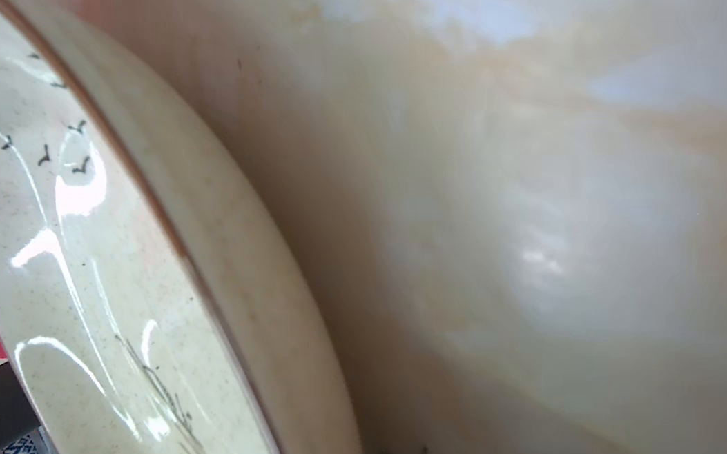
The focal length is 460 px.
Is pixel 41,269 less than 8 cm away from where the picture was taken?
nope

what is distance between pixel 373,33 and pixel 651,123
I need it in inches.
about 1.4 in

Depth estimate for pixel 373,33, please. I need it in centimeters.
about 6.2 cm

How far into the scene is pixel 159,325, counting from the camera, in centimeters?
about 13.9 cm

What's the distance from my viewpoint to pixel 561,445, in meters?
about 0.067 m

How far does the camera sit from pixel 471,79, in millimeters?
about 55 mm

